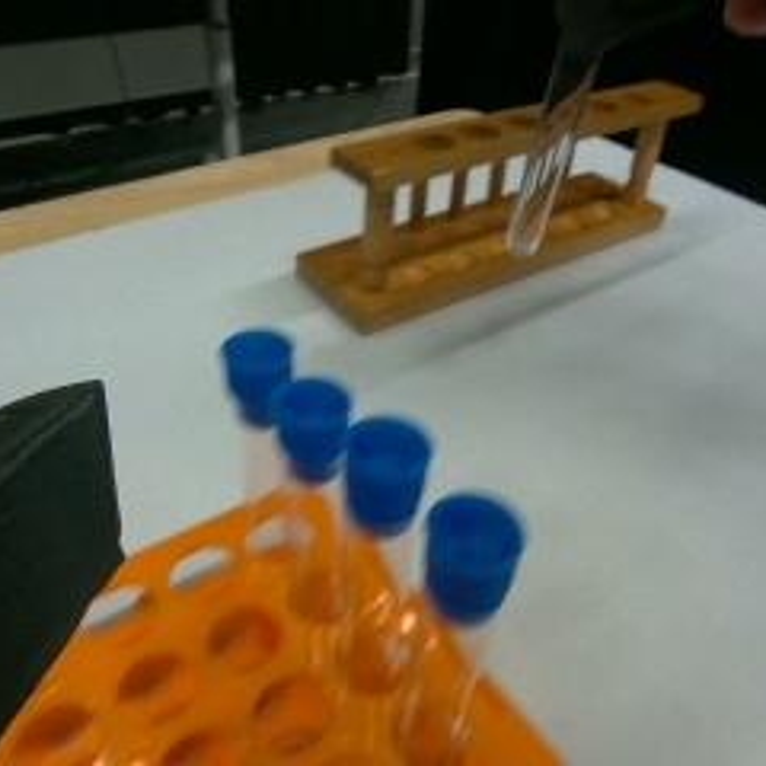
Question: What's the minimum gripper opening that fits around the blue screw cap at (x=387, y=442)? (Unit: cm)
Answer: about 1.4 cm

